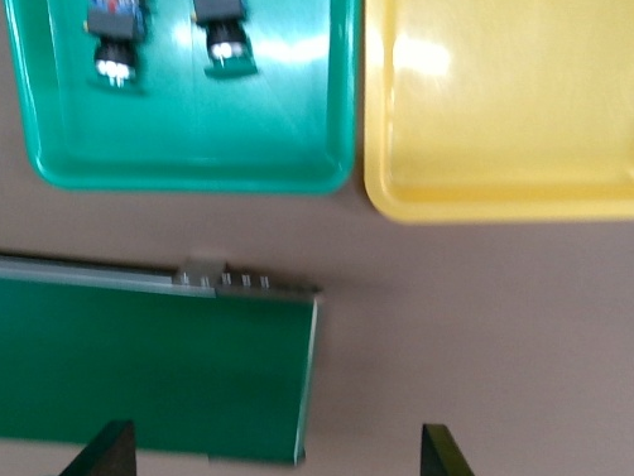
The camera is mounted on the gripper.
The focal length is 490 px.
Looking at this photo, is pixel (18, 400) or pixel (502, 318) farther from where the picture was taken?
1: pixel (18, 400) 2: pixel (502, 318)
2
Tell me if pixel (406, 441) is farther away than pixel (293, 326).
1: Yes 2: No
1
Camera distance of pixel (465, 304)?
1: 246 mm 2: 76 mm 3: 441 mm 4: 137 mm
3
